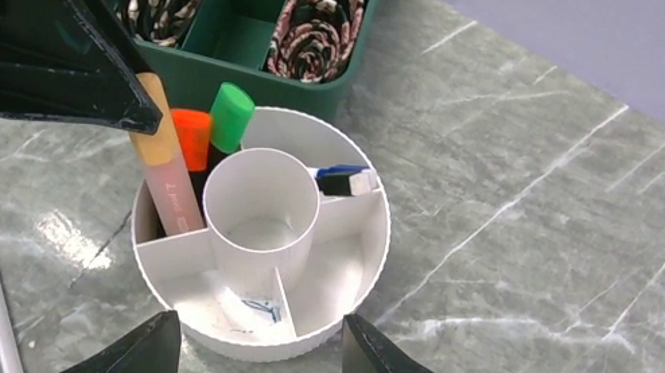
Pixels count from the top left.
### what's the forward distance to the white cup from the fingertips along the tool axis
The white cup lies ahead of the gripper tips, along the gripper axis, by 15.1 centimeters.

